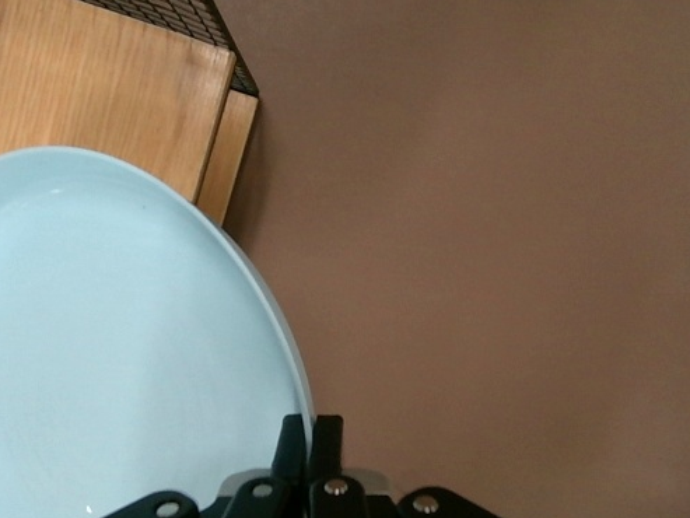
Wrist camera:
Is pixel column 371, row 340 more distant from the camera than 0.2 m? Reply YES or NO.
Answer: YES.
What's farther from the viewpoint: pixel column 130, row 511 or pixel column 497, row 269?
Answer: Pixel column 497, row 269.
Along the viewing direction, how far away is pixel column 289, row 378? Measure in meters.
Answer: 0.162 m.
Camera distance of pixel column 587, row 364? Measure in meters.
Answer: 0.489 m.
